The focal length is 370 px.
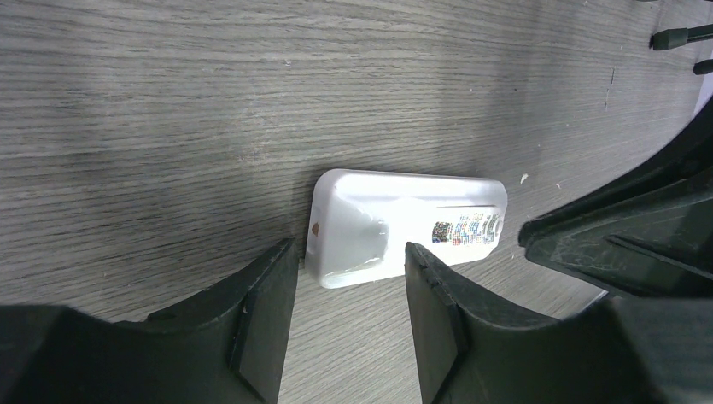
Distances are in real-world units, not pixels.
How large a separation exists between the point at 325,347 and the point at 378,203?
80 millimetres

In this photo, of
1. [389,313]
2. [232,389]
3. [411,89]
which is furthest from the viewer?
[389,313]

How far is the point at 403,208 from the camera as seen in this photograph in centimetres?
15.9

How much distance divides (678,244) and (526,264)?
5.86 inches

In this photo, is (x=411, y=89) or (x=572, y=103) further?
(x=572, y=103)

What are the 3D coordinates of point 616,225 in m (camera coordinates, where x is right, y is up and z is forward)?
(0.118, -0.010, 0.165)

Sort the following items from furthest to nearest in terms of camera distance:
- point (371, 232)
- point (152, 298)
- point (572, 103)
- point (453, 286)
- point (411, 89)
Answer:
point (572, 103) → point (411, 89) → point (371, 232) → point (152, 298) → point (453, 286)

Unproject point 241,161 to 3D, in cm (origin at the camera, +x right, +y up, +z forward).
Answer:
(-4.1, 1.4, 13.0)

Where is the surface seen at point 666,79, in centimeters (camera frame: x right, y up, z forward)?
(36.5, 14.4, 43.0)

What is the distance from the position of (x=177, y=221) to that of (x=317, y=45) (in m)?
0.080

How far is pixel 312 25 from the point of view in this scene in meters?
0.134

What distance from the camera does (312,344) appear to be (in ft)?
0.571

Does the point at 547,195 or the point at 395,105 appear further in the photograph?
the point at 547,195

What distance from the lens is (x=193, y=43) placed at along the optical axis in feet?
0.364

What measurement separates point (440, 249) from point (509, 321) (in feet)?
0.375

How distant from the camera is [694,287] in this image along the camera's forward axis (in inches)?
6.54

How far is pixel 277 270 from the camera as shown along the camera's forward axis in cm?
11.0

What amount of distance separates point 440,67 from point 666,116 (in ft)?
1.516

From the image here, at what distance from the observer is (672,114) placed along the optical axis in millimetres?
488

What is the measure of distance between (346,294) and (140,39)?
0.431 ft

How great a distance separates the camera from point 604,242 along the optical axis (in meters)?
0.171

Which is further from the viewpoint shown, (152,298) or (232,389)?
(152,298)

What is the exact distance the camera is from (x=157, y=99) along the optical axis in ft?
0.356
